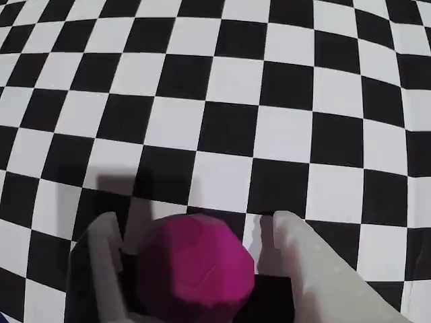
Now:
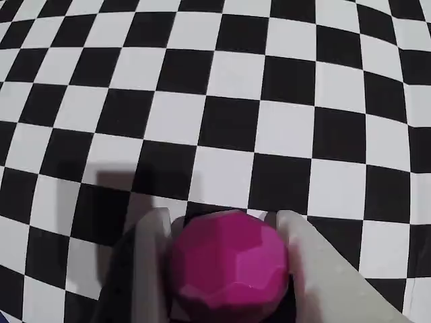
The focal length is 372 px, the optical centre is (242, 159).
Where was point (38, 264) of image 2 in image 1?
[40, 267]
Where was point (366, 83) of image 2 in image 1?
[364, 87]
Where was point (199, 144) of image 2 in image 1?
[198, 149]
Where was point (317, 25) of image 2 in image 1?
[315, 31]
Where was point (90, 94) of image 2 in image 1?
[90, 99]
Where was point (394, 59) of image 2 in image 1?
[391, 64]
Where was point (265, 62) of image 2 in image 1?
[264, 68]
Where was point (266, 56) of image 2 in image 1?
[264, 62]
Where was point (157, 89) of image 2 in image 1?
[157, 94]
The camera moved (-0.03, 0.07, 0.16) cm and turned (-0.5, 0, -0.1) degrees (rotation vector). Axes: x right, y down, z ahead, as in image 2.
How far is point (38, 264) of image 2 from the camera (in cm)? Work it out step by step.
Match in image 1: (40, 267)
Lens distortion: too large to triangulate
Depth by eye: about 11.2 cm
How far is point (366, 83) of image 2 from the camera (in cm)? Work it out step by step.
Match in image 1: (364, 87)
Lens distortion: too large to triangulate
Depth by eye: about 13.8 cm
